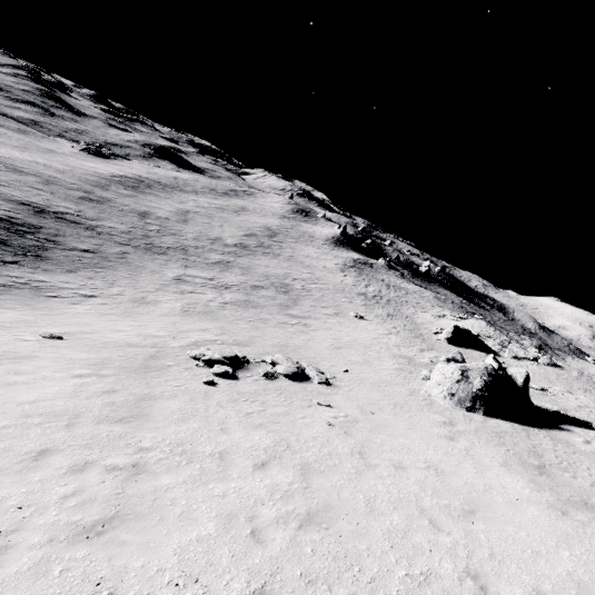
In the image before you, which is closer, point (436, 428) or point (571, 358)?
point (436, 428)

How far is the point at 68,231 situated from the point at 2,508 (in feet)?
110

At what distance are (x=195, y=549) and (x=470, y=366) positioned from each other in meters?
16.2

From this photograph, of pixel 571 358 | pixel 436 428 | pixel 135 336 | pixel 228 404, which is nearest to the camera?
pixel 228 404

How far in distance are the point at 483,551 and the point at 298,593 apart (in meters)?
4.36

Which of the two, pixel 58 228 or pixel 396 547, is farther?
pixel 58 228

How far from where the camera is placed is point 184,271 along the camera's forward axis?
37.7m

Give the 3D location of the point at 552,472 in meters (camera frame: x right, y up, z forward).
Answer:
(8.52, -5.85, 12.11)

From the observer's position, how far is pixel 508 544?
8.05 meters

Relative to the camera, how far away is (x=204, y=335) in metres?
21.5

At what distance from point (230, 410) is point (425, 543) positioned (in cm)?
706

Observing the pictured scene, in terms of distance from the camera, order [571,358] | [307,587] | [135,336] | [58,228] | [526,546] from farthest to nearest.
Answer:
1. [571,358]
2. [58,228]
3. [135,336]
4. [526,546]
5. [307,587]

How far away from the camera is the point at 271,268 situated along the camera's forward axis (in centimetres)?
5305

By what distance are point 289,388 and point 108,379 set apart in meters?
7.21

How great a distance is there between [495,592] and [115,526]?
7115 millimetres

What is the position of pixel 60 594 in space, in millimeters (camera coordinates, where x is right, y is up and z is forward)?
(-3462, -4336, 5229)

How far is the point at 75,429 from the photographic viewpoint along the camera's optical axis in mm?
9508

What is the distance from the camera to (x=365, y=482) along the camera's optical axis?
31.1 ft

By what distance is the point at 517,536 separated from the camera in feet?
27.4

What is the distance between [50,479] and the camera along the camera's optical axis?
753 centimetres

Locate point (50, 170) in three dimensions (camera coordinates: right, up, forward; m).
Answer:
(-39.67, 20.32, 56.33)

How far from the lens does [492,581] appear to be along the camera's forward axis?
273 inches

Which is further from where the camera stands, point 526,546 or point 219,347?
point 219,347
